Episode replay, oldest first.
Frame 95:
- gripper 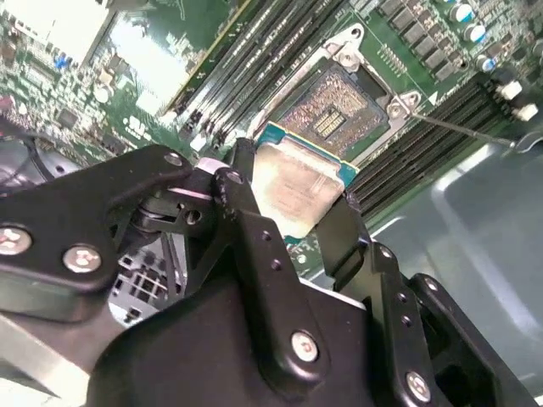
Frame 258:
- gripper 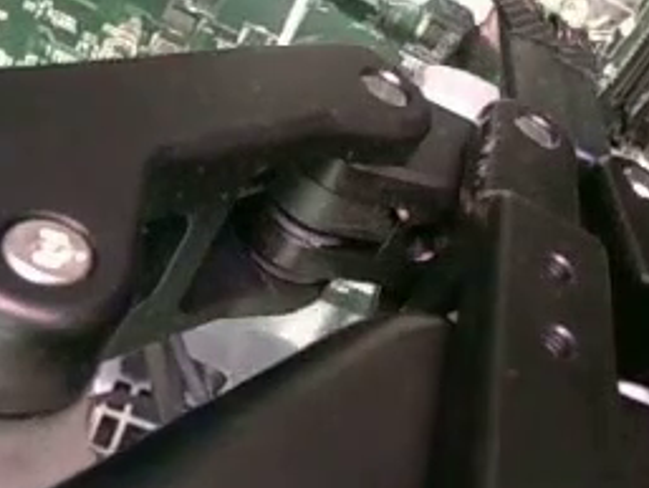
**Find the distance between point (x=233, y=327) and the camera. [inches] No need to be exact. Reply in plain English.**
Relative to the camera, point (x=233, y=327) sits at a depth of 12 inches.

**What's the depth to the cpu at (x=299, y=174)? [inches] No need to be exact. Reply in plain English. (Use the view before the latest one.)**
Looking through the camera, the cpu at (x=299, y=174) is about 6 inches away.

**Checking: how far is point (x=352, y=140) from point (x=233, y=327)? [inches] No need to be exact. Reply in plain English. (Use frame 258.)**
As the crow flies, point (x=352, y=140) to point (x=233, y=327) is 8 inches.

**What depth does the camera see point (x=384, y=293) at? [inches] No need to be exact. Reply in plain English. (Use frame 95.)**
Point (x=384, y=293) lies at roughly 4 inches from the camera.

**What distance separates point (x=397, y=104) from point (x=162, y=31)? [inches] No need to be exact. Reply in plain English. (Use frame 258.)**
From point (x=397, y=104) to point (x=162, y=31) it is 5 inches.

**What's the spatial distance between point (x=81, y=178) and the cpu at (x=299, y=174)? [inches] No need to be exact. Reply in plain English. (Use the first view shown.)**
Point (x=81, y=178) and the cpu at (x=299, y=174) are 3 inches apart.

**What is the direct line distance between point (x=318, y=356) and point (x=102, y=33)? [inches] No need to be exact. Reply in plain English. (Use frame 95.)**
Straight-line distance, point (x=318, y=356) to point (x=102, y=33): 8 inches.

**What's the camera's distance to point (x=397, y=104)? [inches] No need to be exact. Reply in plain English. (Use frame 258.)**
Relative to the camera, point (x=397, y=104) sits at a depth of 5 inches.

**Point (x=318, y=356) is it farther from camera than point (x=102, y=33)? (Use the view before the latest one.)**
No

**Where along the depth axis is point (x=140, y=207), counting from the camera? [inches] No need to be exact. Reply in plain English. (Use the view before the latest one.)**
The photo places point (x=140, y=207) at a depth of 4 inches.

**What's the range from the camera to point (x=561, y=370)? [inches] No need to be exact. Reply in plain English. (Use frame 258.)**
The photo places point (x=561, y=370) at a depth of 3 inches.

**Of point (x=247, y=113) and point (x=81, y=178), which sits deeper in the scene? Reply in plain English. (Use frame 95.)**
Of point (x=247, y=113) and point (x=81, y=178), the one sitting further away is point (x=247, y=113).

